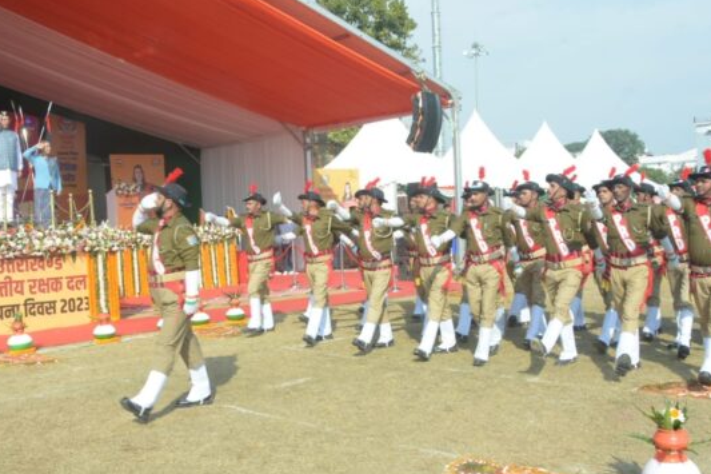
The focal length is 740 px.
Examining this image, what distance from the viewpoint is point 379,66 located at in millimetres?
13883

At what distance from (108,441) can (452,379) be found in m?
3.53

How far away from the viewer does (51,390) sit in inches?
300

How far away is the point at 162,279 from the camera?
664 centimetres

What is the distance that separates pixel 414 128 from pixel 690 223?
706 centimetres

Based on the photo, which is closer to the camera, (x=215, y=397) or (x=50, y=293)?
(x=215, y=397)

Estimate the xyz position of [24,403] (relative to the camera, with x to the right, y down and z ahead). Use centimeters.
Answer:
(-322, 162, 709)

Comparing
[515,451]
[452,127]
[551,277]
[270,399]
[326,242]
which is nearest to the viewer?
[515,451]

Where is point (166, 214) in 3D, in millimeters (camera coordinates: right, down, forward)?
(-1755, -210, 6820)

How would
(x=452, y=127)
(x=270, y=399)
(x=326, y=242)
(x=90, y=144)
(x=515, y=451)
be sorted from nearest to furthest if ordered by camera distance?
1. (x=515, y=451)
2. (x=270, y=399)
3. (x=326, y=242)
4. (x=452, y=127)
5. (x=90, y=144)

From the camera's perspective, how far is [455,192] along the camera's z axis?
14.9m

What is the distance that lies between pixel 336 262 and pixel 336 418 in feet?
50.7

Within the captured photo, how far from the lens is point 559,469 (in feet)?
16.5

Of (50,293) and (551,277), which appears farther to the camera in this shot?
(50,293)

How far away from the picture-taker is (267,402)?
6944 millimetres

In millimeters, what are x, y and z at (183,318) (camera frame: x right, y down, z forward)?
(-1532, 724, 6559)

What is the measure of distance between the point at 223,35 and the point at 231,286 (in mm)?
5865

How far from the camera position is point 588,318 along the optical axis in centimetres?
1171

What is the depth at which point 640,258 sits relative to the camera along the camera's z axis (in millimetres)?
7894

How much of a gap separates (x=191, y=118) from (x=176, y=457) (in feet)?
56.6

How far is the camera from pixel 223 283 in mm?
17116

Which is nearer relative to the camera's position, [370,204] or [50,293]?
[370,204]

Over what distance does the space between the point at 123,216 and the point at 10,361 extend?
41.4 ft
